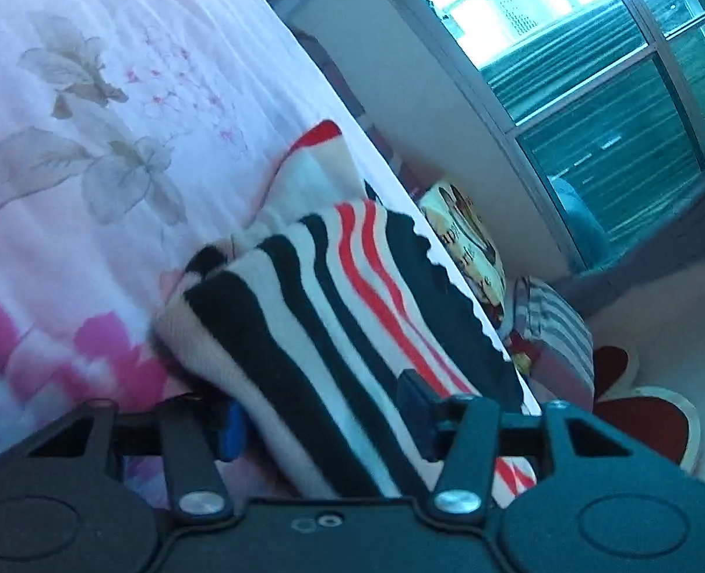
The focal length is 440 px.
Could you estimate how far the spot at pixel 237,48 is from the camera in inches? Just the number. Answer: 11.0
How much distance lies between the spot at pixel 527,64 and the spot at pixel 267,222, point to point in inches? Just the number. Answer: 74.2
What's the distance from my viewpoint to the spot at pixel 267,222 in inches? Just the number. Answer: 8.1
In the actual world, the spot at pixel 164,249 is how far from the spot at pixel 237,48 in inches? Just the number. Answer: 8.3
Guess how far the spot at pixel 164,249 is from the lens. (in inches) Just the number. Answer: 5.9
Let me check the distance from the spot at pixel 96,302 to the spot at pixel 438,344. (in inches) Just the number. Answer: 8.3
I want to know how far the spot at pixel 511,124 is from the camera. (in inches) Just the number. Answer: 65.7
